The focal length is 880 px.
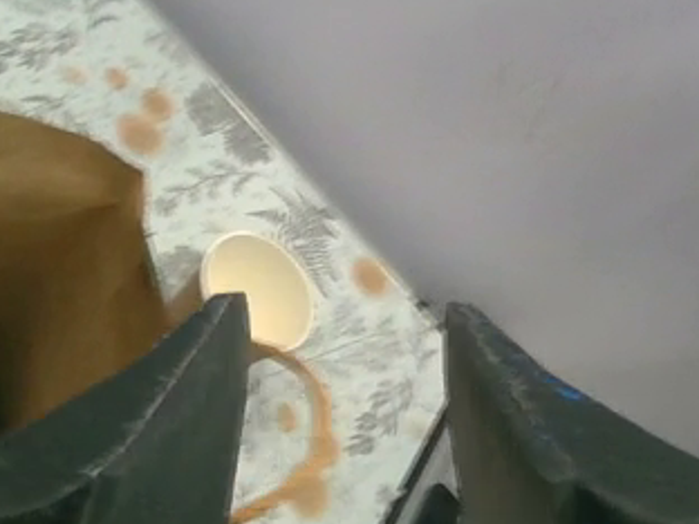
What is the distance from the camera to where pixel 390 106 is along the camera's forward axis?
0.77 m

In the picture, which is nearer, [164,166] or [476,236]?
[164,166]

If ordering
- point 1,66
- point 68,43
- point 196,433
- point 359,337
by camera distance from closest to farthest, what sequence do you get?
point 196,433 → point 1,66 → point 68,43 → point 359,337

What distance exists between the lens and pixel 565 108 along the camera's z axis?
27.75 inches

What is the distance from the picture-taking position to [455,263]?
0.83 metres

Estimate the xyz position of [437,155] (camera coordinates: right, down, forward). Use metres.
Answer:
(0.079, -0.095, 0.776)

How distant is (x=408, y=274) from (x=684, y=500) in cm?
79.1

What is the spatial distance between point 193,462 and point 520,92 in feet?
2.14

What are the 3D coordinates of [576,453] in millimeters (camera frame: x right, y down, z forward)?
(21, 18, 82)

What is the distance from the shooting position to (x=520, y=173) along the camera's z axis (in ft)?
2.47

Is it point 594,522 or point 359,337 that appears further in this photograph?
point 359,337

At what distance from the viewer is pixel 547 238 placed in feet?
2.54

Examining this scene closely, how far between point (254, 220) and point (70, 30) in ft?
0.70

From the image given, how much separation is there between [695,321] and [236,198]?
1.335 feet

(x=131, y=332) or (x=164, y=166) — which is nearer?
(x=131, y=332)

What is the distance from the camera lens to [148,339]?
329 mm

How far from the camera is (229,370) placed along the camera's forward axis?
0.416ft

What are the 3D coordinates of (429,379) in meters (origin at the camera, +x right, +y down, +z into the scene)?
(0.071, 0.103, 0.784)

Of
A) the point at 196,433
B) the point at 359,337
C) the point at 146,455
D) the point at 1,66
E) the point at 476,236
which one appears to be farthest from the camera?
the point at 476,236

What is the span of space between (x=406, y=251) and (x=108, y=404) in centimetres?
75.5

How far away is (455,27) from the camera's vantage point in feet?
2.32

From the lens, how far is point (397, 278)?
0.82m

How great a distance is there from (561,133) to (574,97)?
0.112ft
